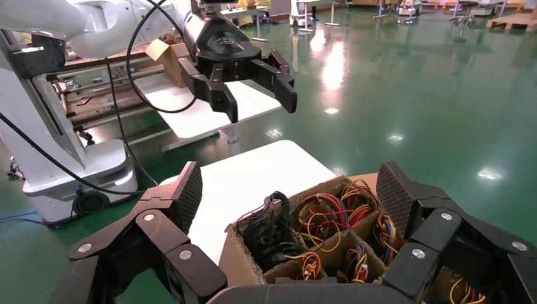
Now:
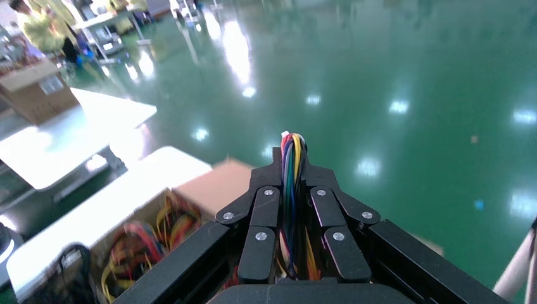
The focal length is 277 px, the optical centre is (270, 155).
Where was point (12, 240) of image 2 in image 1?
[131, 170]
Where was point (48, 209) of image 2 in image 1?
[156, 157]
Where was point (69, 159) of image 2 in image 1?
[206, 123]
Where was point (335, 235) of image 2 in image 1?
on the gripper
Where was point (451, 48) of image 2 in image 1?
out of view
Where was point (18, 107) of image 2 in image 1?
[173, 70]
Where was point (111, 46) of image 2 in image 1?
hidden
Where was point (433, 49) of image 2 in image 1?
out of view
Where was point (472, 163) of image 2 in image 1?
out of view
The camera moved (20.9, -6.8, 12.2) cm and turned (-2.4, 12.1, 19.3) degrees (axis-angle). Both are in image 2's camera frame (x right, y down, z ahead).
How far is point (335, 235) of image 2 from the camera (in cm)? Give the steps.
Same point in image 1: it moves with the camera, so can't triangulate
Estimated depth ~ 8.8 cm
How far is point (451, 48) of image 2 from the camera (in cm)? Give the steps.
Same point in image 1: out of view, so can't triangulate
Estimated depth ~ 265.5 cm
